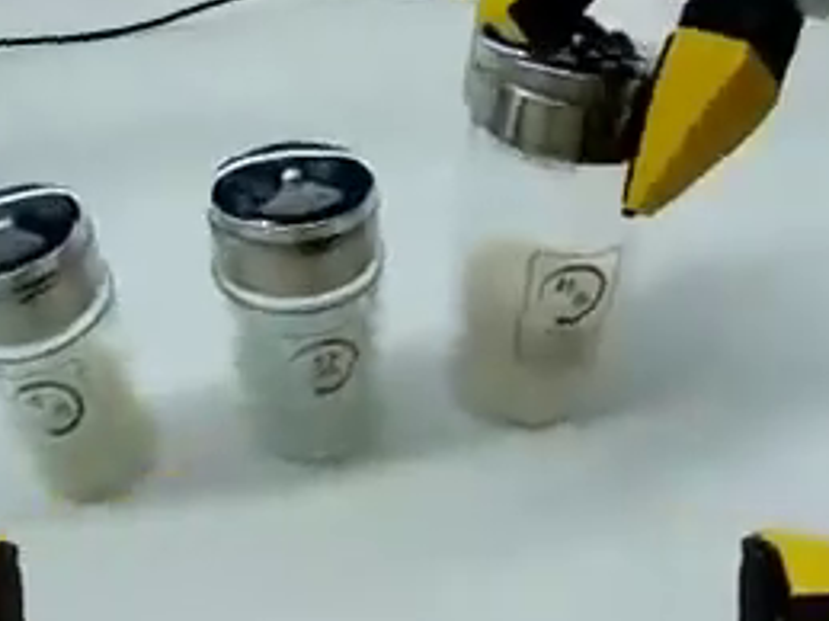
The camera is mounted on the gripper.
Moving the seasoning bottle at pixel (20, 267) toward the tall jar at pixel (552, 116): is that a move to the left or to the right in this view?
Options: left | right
right
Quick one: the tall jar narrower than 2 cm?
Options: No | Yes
No
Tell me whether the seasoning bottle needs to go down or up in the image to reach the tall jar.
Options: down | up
up
